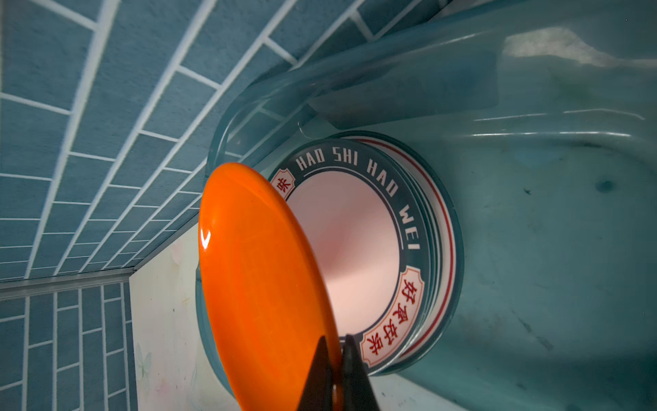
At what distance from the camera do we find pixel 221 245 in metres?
0.160

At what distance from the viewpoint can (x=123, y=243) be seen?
0.497 metres

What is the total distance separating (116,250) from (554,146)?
74.7 centimetres

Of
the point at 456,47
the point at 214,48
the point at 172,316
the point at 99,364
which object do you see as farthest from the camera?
the point at 99,364

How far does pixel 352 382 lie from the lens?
6.9 centimetres

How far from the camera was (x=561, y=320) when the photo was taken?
146 mm

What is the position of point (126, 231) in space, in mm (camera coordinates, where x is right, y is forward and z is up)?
(-403, 449, -31)

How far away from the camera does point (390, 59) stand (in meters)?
0.134

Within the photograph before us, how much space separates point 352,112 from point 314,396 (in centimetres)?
17.6

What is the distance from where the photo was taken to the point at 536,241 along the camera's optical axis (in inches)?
6.06

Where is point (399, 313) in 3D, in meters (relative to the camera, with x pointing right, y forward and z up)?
(0.046, 0.159, -0.064)

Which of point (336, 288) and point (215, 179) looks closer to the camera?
point (215, 179)

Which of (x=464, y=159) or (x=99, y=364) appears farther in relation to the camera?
(x=99, y=364)

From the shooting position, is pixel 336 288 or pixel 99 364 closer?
pixel 336 288

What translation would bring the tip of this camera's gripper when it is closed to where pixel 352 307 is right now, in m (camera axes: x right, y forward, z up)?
(0.017, 0.089, -0.019)

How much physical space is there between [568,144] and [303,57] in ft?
0.697

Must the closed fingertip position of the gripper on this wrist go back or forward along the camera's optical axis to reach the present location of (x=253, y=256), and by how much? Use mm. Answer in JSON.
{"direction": "forward", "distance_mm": 49}

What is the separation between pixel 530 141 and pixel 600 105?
0.113 feet

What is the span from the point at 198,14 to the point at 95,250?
22.11 inches

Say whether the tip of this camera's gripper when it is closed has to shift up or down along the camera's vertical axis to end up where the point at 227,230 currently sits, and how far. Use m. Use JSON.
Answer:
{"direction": "up", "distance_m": 0.040}

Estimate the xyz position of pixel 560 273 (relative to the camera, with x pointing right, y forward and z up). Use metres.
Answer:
(0.145, 0.147, -0.035)

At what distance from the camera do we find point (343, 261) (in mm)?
191

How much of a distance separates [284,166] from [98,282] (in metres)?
0.734

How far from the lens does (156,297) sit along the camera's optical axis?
524 mm

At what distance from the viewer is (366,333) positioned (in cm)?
17.4

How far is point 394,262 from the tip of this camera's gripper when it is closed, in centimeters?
8.5

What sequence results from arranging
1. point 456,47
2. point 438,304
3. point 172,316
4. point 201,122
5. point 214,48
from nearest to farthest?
point 456,47 < point 438,304 < point 214,48 < point 201,122 < point 172,316
